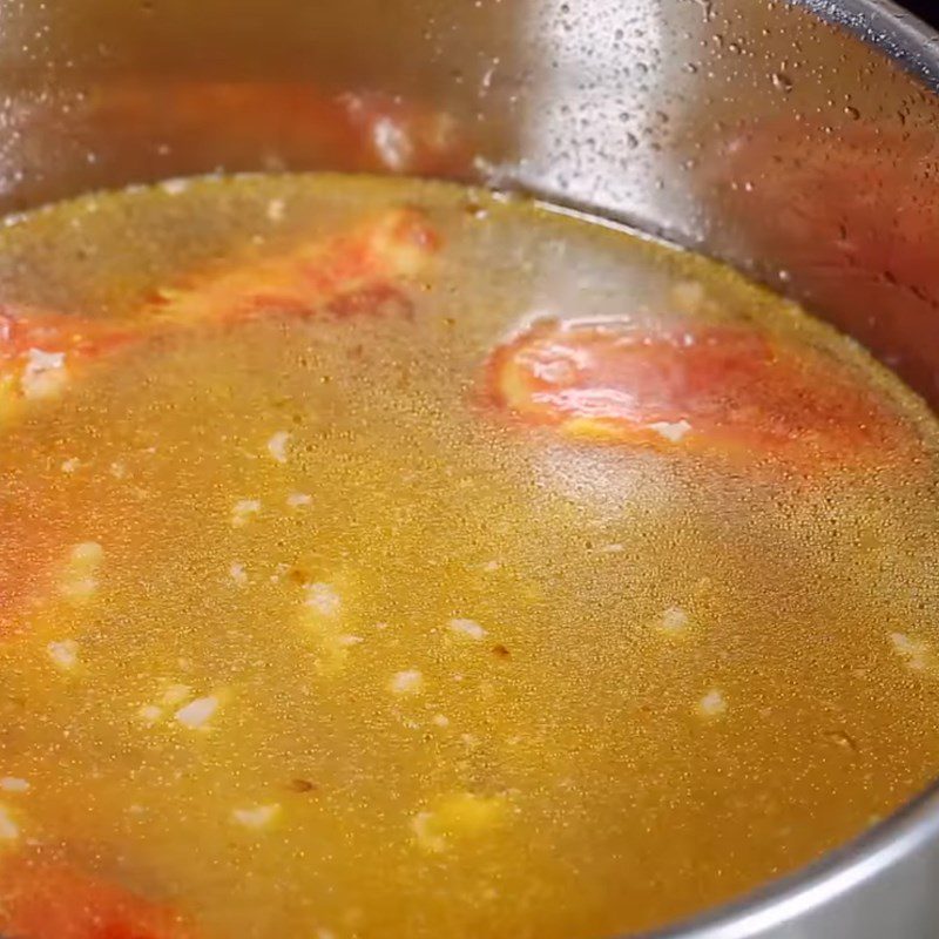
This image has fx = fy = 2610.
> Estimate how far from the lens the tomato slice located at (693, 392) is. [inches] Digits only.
15.0
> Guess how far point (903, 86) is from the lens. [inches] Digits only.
14.4
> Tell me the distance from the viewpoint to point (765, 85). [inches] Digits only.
15.1
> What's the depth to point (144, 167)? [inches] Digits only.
16.3
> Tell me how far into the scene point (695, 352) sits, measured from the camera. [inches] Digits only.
15.2
